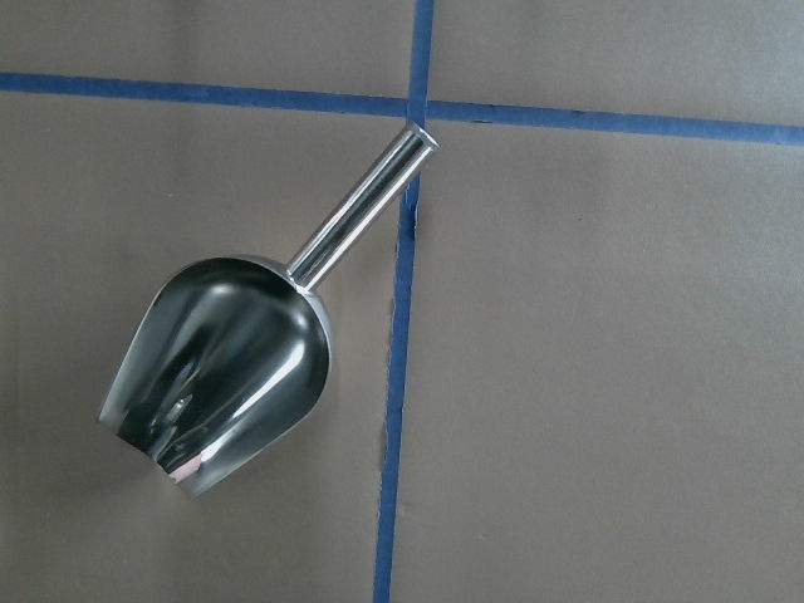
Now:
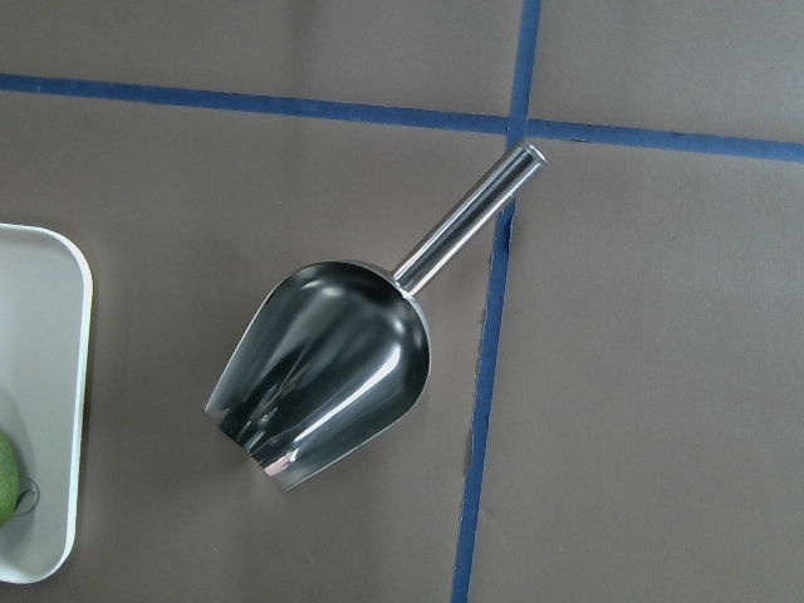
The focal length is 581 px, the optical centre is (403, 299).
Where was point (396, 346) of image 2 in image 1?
[299, 340]
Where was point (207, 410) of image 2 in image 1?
[102, 418]
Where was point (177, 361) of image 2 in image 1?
[72, 367]
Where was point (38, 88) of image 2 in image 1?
out of view
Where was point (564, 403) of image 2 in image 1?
[477, 391]
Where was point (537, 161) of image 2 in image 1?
[427, 145]
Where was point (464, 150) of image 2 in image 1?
[363, 134]
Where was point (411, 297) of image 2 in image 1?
[307, 291]
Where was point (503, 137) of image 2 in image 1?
[403, 120]
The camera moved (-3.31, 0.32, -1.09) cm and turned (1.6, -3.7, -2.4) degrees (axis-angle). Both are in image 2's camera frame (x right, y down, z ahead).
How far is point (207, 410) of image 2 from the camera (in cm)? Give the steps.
In image 1: (102, 418)
Lens distortion: small
Corrected for the turn = (102, 418) rotated by (-1.6, 3.7, 2.4) degrees = (142, 419)
Disparity in x = 142 - 207 = -65 px
Pixels from centre = 142 - 403 = -261 px
Depth = (focal length * move right - pixels from centre * move ahead) / disparity = (581 * (-3.31) - (-261) * (-1.09)) / (-65) = (-1923.11 - 284.49) / (-65) = -2207.6 / (-65) = 34.0 cm
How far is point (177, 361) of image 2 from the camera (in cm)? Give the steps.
In image 1: (72, 367)
Lens distortion: small
Corrected for the turn = (72, 367) rotated by (-1.6, 3.7, 2.4) degrees = (116, 368)
Disparity in x = 116 - 177 = -61 px
Pixels from centre = 116 - 403 = -287 px
Depth = (focal length * move right - pixels from centre * move ahead) / disparity = (581 * (-3.31) - (-287) * (-1.09)) / (-61) = (-1923.11 - 312.83) / (-61) = -2235.94 / (-61) = 36.7 cm
